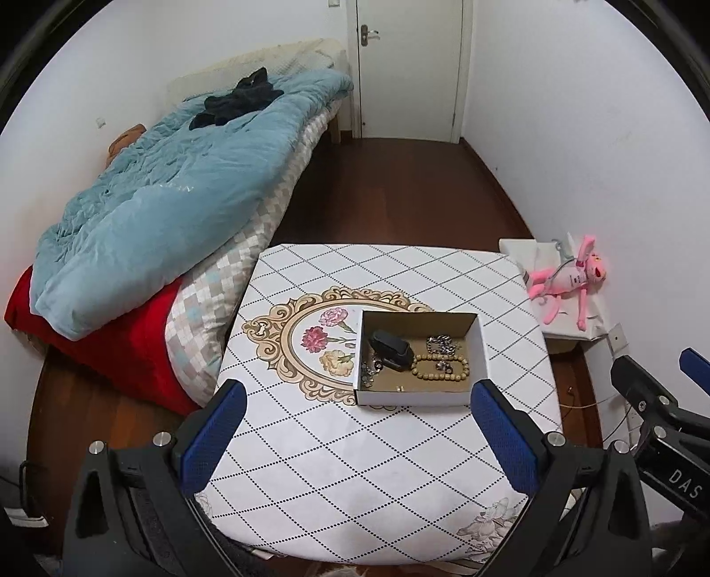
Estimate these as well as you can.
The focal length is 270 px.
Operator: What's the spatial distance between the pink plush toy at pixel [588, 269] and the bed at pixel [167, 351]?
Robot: 115.0 cm.
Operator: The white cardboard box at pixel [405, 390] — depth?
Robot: 37.9 cm.
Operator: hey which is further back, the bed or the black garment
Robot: The black garment.
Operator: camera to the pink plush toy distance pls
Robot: 64.8 cm.
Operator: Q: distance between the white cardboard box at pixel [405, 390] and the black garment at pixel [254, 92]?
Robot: 157.4 cm.
